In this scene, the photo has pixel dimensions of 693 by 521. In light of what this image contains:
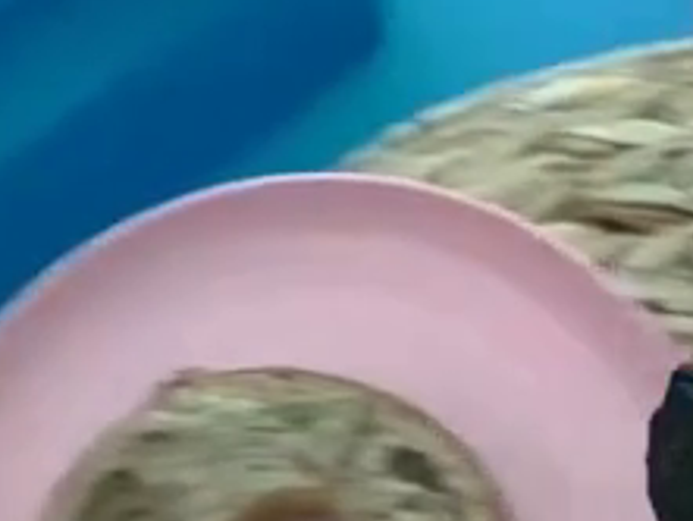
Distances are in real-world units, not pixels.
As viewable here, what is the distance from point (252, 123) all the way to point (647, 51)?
12.5 cm

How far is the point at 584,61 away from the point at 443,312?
0.104 meters

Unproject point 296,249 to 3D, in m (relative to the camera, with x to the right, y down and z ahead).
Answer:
(-0.015, -0.003, 0.287)

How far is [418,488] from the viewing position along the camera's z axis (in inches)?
9.21

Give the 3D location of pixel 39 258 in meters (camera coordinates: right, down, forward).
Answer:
(-0.101, -0.001, 0.321)

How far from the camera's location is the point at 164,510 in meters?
0.242

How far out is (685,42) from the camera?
12.87 inches

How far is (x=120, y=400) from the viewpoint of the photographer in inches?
11.21

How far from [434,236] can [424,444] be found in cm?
6.0

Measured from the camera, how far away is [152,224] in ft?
0.929

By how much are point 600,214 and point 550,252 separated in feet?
0.152

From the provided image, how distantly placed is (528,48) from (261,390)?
0.162m

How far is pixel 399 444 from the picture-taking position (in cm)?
23.9

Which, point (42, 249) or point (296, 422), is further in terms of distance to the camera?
point (42, 249)

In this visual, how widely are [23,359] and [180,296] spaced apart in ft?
0.159

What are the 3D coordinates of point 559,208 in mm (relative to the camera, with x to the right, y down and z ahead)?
(58, -15, 299)

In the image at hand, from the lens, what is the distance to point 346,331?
0.924ft

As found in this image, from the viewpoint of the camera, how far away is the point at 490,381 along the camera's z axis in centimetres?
26.1

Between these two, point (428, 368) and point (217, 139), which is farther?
point (217, 139)

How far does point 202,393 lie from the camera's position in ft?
0.824
